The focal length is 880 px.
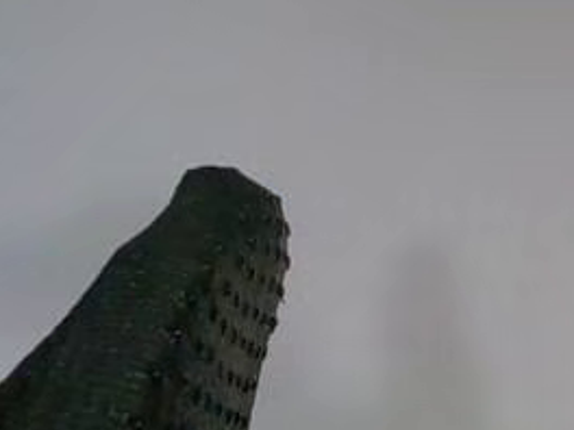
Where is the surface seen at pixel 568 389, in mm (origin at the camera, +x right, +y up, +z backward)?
(63, -39, -193)

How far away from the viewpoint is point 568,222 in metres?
0.238

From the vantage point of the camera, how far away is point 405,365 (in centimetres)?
20.1

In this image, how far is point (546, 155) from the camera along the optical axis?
0.869 feet

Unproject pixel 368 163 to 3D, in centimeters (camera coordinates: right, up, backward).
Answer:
(2.5, 1.5, -26.5)

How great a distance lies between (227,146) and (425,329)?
9.6cm

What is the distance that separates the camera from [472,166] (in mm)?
262

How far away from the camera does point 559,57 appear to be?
31.4 cm

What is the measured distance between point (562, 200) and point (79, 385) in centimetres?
20.3

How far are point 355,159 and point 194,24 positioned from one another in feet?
0.352

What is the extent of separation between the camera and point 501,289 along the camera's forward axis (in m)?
0.218

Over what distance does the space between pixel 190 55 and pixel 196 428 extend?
0.257m

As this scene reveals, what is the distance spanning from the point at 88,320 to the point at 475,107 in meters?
0.232

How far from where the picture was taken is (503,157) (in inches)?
10.41

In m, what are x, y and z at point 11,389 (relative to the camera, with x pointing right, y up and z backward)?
(-0.020, -0.013, -0.070)

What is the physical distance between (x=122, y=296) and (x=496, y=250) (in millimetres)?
169

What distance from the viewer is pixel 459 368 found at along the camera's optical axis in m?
0.200

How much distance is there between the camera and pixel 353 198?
251mm
